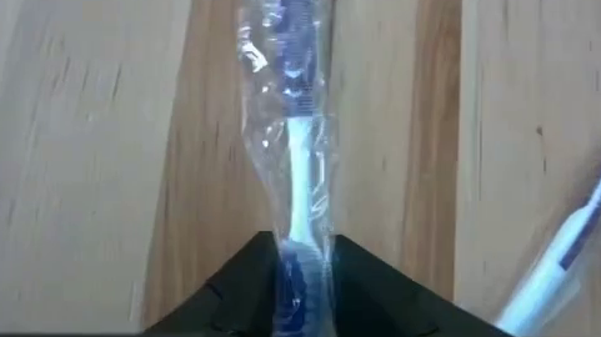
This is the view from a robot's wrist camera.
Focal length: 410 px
Operator: Which of the two, the point at (416, 152) or the point at (16, 66), is further from the camera?
Robot: The point at (416, 152) is farther.
Operator: Looking at this photo, is the point at (307, 65) or the point at (449, 112) farther from where the picture was taken?
Robot: The point at (449, 112) is further.
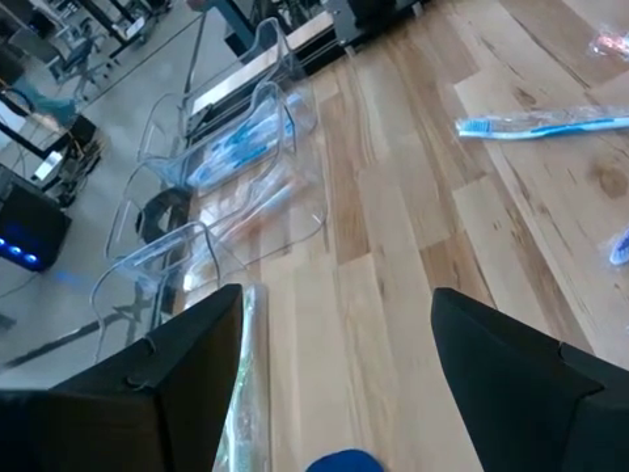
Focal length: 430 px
Operator: Which of the two, the point at (596, 303) or the point at (16, 328), is further from the camera?
Robot: The point at (16, 328) is farther.
Operator: Looking at this photo, is the point at (5, 43) or the point at (305, 45) farther from where the picture was taken?
Robot: The point at (5, 43) is further.
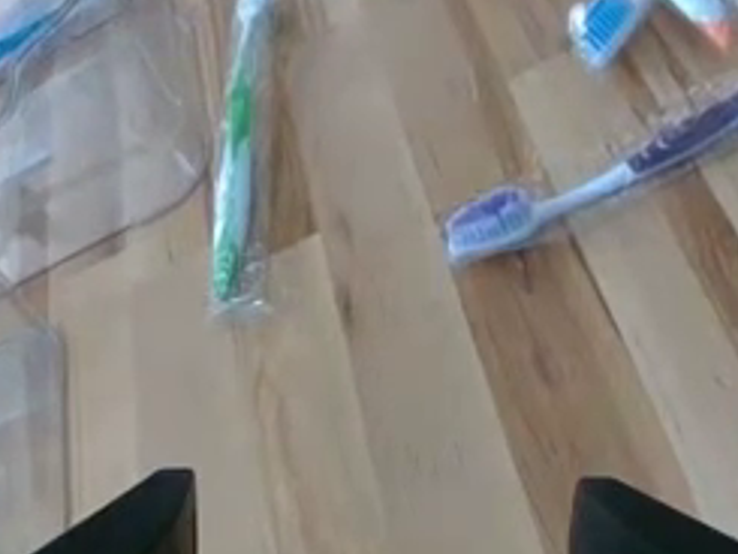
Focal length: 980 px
Operator: Looking at this photo, is the point at (465, 432) or the point at (483, 176) farther from where the picture was taken?
Robot: The point at (483, 176) is further.
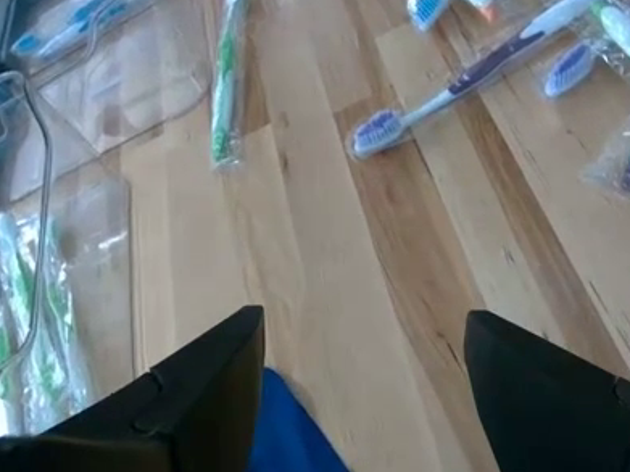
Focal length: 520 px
Operator: Looking at this photo, is the point at (126, 221) or the point at (26, 37) farther from where the picture was taken?
Robot: The point at (26, 37) is further.
